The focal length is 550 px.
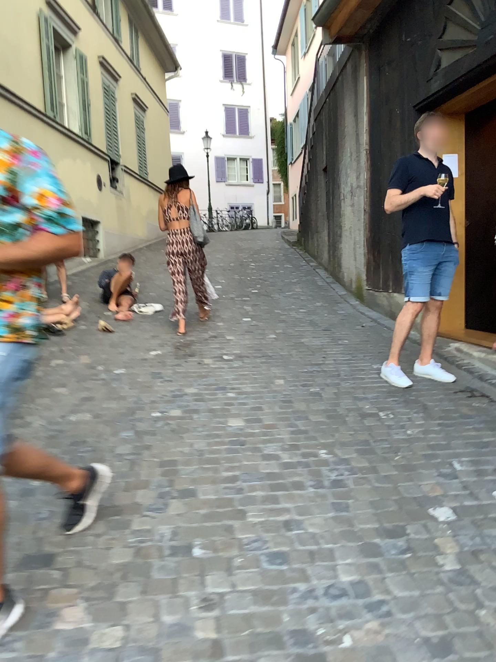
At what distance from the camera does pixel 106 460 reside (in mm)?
2799

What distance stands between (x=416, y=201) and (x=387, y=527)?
94.6 inches

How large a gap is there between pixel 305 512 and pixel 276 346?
2.55m

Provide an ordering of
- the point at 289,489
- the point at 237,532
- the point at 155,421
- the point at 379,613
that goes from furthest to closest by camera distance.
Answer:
the point at 155,421, the point at 289,489, the point at 237,532, the point at 379,613

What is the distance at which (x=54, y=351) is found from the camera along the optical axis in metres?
4.41

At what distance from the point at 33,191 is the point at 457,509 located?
80.6 inches

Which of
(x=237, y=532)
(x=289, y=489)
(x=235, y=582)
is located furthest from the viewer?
(x=289, y=489)

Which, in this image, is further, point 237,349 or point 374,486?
point 237,349

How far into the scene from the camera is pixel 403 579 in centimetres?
190

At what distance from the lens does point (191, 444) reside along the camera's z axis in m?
2.98

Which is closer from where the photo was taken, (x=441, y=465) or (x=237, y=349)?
(x=441, y=465)

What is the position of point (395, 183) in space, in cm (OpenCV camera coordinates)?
(106, -100, 392)

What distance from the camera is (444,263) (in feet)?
13.0

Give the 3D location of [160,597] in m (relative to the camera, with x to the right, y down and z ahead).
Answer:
(-0.29, 0.91, 1.82)

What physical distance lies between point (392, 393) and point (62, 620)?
8.61 ft

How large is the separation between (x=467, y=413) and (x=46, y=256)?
8.94ft

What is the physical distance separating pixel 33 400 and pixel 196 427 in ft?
3.69

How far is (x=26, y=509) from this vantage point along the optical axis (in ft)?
7.13

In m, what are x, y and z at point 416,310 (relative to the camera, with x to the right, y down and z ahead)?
(1.22, -0.10, 3.96)

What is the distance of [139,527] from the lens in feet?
7.24

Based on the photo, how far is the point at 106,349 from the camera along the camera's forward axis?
15.0 feet

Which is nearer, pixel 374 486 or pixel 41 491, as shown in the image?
pixel 41 491

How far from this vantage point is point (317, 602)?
1792 millimetres
